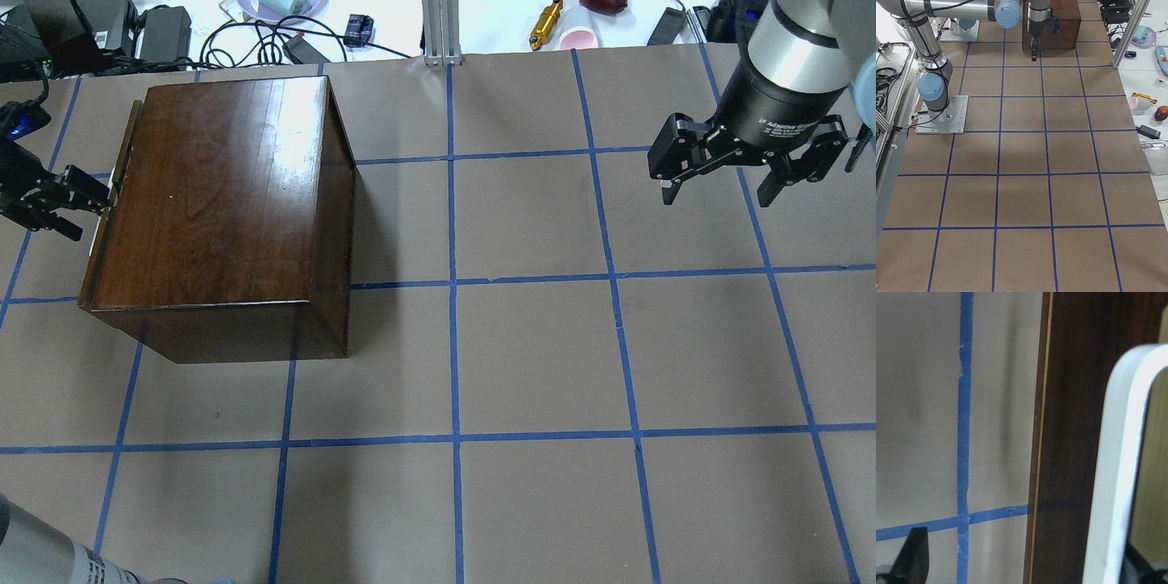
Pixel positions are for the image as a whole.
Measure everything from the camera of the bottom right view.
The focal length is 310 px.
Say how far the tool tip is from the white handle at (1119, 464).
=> 6.7 cm.
